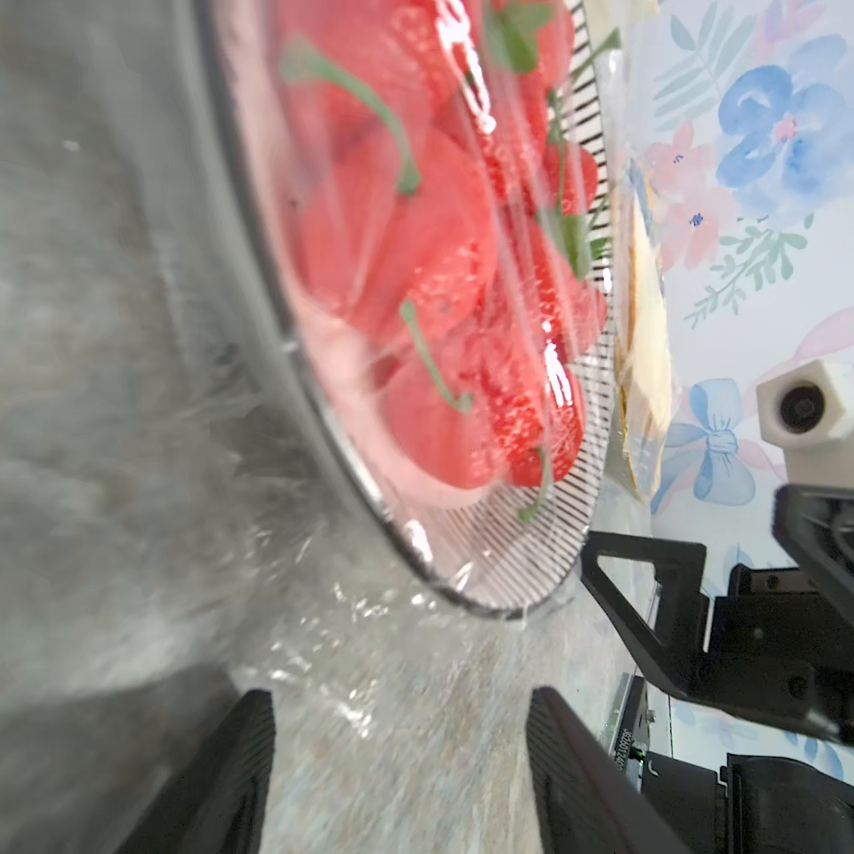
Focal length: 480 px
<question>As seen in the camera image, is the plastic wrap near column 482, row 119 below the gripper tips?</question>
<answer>No</answer>
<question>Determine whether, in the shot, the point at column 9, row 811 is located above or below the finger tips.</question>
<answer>Below</answer>
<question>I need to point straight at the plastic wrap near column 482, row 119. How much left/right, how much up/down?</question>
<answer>Right by 1.5 centimetres, then up by 9.7 centimetres</answer>
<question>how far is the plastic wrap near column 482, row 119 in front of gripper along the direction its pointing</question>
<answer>Approximately 4.7 centimetres</answer>
